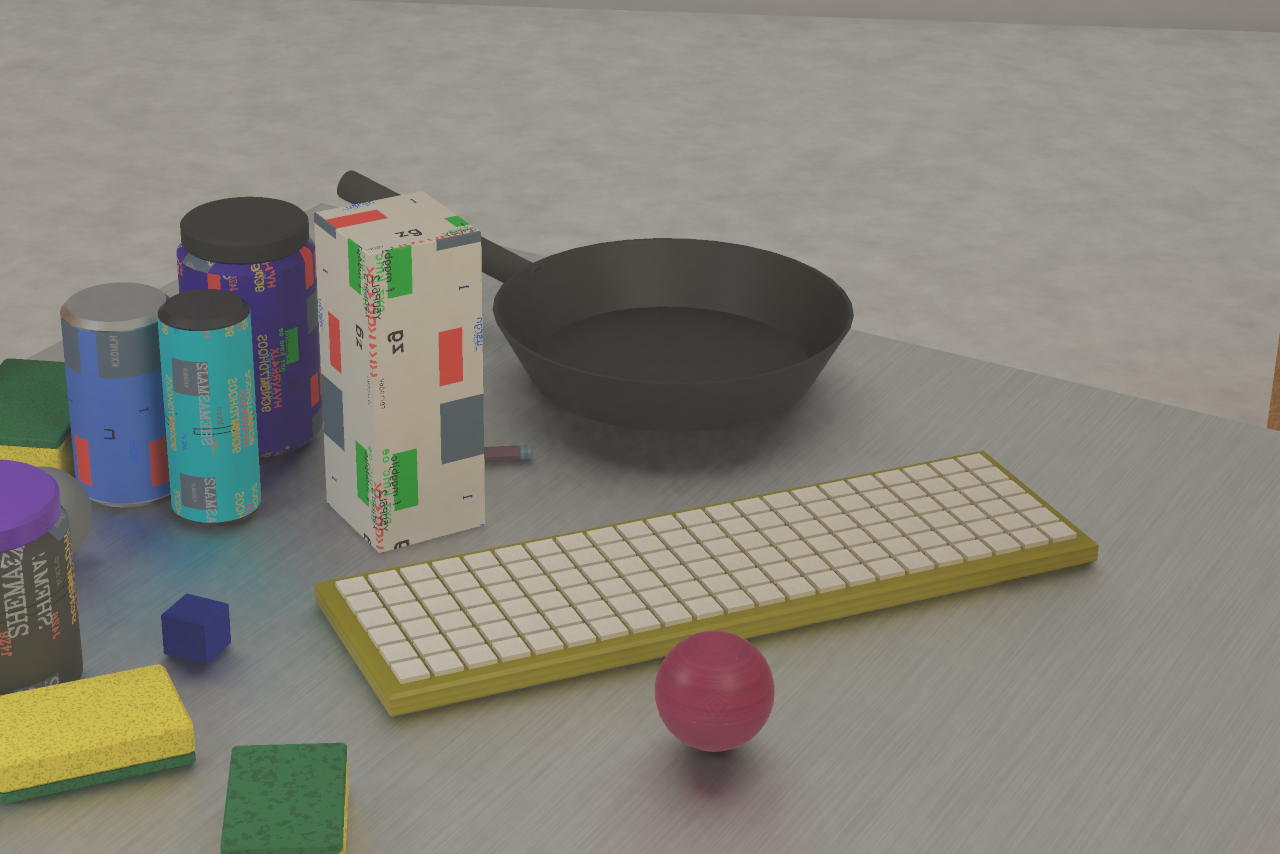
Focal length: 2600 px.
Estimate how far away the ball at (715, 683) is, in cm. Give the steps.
Actual size ≈ 6.0 cm
Endpoints: (715, 631), (715, 751)
Size in the image = 751 - 631 = 120 px
Depth = focal length * actual size / size in the image = 2600 * 6.0 / 120 = 130.0 cm
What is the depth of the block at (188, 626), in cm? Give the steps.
Actual size ≈ 3.8 cm
Endpoints: (161, 620), (230, 637)
Size in the image = sqrt((230 - 161)^2 + (637 - 620)^2) = 71 px
Depth = focal length * actual size / size in the image = 2600 * 3.8 / 71 = 139.2 cm
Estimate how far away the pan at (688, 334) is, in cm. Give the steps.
Actual size ≈ 22.6 cm
Endpoints: (503, 333), (844, 336)
Size in the image = sqrt((844 - 503)^2 + (336 - 333)^2) = 341 px
Depth = focal length * actual size / size in the image = 2600 * 22.6 / 341 = 172.3 cm
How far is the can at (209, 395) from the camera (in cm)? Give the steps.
Actual size ≈ 14.0 cm
Endpoints: (202, 289), (219, 525)
Size in the image = sqrt((219 - 202)^2 + (525 - 289)^2) = 237 px
Depth = focal length * actual size / size in the image = 2600 * 14.0 / 237 = 153.6 cm
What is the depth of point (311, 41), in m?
4.379
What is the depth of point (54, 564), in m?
1.327
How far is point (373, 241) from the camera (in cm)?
144.4
